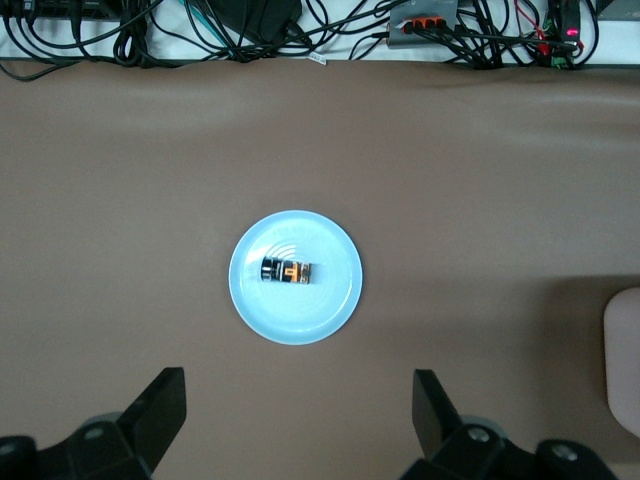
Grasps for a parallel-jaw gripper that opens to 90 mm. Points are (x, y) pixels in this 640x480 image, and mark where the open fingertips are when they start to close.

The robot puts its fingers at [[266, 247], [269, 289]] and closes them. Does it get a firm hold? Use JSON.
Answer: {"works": true}

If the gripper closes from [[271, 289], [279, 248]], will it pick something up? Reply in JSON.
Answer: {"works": true}

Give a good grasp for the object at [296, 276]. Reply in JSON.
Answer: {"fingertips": [[284, 288], [289, 253]]}

